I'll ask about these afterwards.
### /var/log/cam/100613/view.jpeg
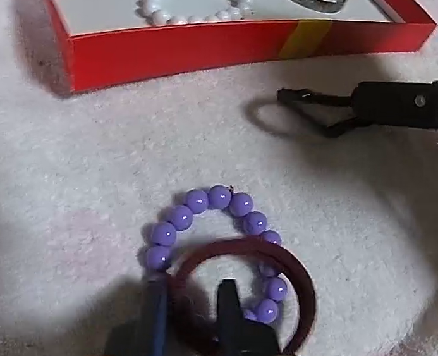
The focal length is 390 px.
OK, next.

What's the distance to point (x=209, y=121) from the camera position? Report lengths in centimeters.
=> 17.7 cm
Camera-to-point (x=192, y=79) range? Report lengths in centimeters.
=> 18.9 cm
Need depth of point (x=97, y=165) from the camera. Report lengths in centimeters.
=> 15.1 cm
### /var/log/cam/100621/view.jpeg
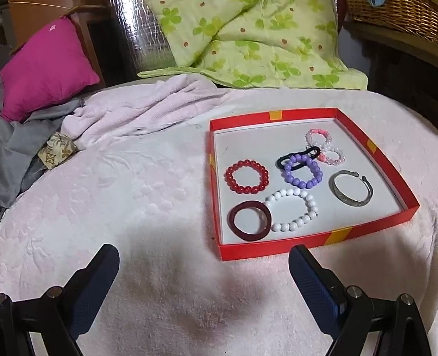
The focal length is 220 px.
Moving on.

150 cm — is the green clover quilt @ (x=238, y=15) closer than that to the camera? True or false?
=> True
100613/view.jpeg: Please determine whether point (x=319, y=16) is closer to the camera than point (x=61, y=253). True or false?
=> False
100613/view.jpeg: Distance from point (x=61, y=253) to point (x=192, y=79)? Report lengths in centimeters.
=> 10.7 cm
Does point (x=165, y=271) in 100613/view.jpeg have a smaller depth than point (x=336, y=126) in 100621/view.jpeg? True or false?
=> True
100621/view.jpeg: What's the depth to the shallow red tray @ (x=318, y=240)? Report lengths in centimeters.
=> 19.5 cm
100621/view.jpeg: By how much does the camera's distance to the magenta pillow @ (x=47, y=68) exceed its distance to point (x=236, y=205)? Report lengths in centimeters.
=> 21.3 cm
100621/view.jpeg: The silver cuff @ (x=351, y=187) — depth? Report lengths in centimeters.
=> 25.7 cm
